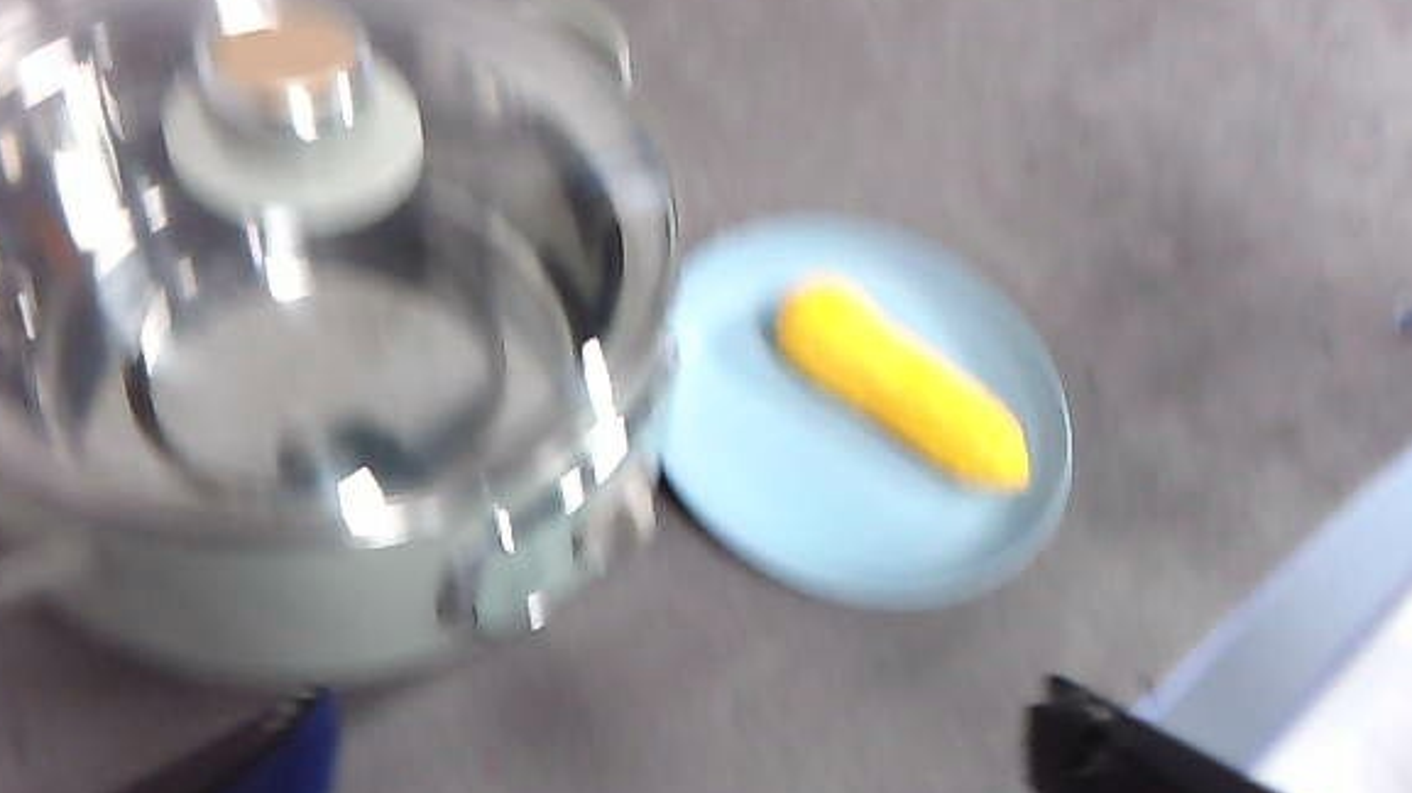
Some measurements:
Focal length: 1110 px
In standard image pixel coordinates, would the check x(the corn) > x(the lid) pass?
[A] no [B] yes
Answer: [B]
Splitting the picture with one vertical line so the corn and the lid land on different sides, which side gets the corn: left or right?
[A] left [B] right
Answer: [B]
